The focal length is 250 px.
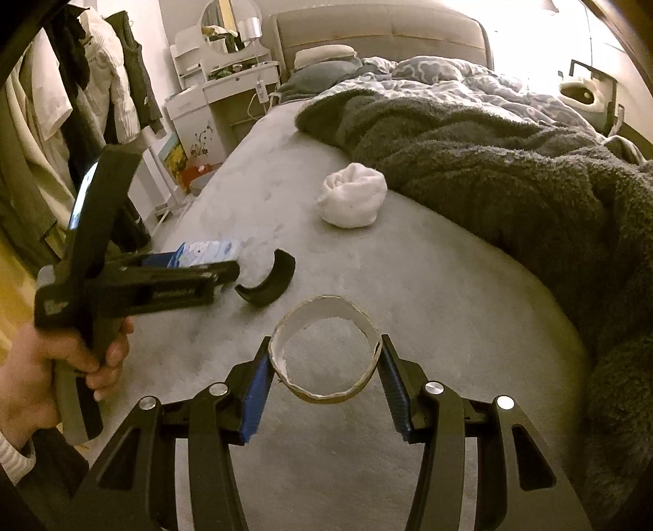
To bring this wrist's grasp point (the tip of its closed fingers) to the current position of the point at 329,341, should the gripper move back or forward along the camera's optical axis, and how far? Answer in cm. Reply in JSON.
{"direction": "forward", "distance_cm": 3.2}

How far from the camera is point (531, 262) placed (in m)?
0.151

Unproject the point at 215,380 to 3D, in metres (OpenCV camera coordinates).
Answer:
(-0.077, 0.073, 0.151)

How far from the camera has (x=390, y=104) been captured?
259mm

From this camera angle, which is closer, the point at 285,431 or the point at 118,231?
the point at 285,431

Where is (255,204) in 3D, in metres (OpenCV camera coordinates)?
(-0.091, -0.091, 0.304)

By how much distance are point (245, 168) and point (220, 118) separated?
140.7 centimetres

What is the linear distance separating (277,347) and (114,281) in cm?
9.5

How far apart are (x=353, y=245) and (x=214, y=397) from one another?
0.176 meters

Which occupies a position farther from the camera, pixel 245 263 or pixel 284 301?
pixel 245 263

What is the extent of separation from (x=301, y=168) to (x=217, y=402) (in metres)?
0.353

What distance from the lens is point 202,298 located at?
0.143m

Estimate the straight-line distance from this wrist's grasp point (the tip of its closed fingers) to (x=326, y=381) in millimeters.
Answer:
31

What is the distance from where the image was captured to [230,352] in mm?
165

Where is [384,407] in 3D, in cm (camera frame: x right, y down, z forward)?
(3.3, 7.5, 12.5)

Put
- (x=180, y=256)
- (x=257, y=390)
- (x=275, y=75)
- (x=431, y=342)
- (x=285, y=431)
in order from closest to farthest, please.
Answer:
(x=257, y=390), (x=285, y=431), (x=431, y=342), (x=180, y=256), (x=275, y=75)

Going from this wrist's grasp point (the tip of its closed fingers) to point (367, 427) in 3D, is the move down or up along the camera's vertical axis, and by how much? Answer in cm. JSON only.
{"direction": "down", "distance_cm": 4.8}

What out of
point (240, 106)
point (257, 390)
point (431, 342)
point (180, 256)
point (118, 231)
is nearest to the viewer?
point (257, 390)

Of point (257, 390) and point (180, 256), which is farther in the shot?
point (180, 256)

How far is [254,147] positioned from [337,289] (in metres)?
0.457

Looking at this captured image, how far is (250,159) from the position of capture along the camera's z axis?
43.8cm

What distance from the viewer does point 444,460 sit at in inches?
1.70

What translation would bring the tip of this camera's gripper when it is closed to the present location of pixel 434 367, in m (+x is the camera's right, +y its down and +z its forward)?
(0.064, 0.020, 0.005)

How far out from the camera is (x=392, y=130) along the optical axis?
261 mm

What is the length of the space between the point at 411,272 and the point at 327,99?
1.201ft

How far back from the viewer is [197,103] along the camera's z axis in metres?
1.154

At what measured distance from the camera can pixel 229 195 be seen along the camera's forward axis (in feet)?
1.117
